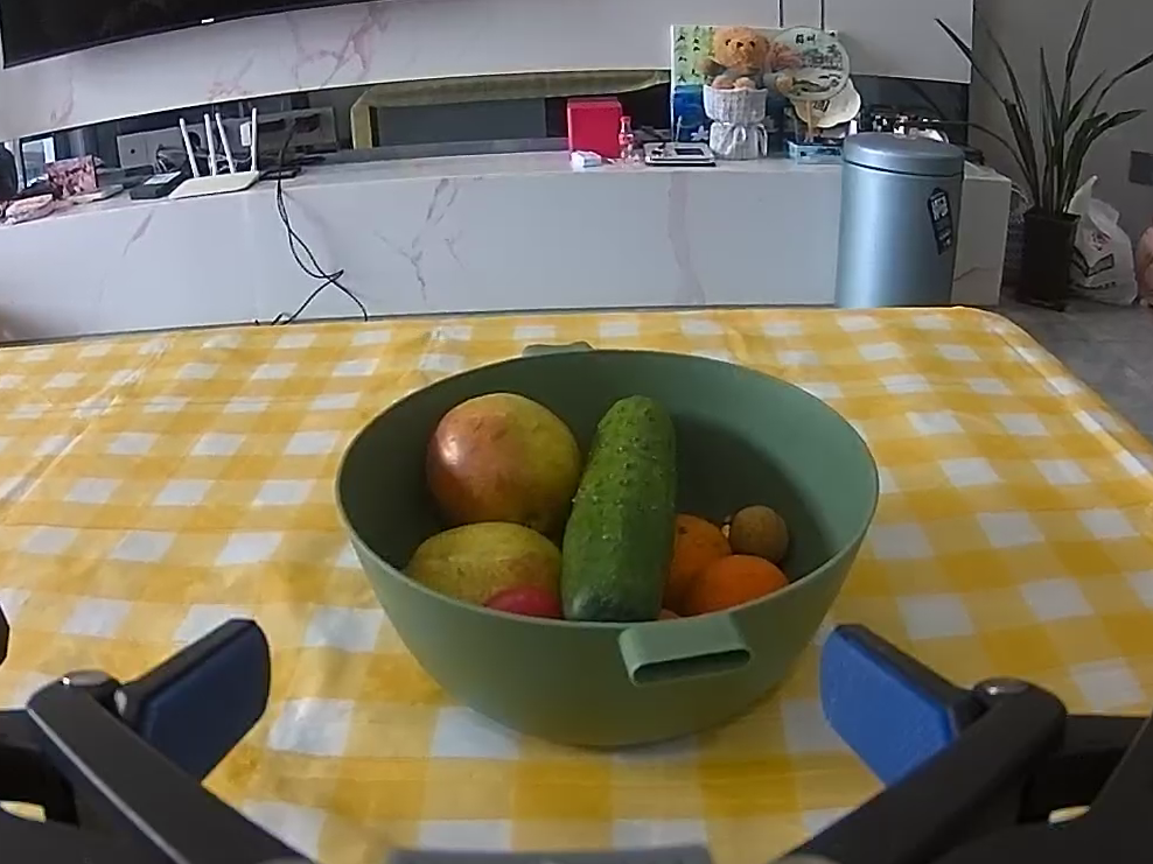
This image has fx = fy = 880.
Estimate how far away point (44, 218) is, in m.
1.810
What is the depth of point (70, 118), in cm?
193.2
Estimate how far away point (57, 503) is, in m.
0.452
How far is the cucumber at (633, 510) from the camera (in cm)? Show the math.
Physical span ≈ 3.6 cm
Edges: (572, 504), (675, 514)
Span in pixels = √((675 − 572)² + (514 − 504)²) = 103 px
Distance from the camera = focal length × physical span ÷ span in pixels = 880 × 3.6 ÷ 103 = 30.8 cm
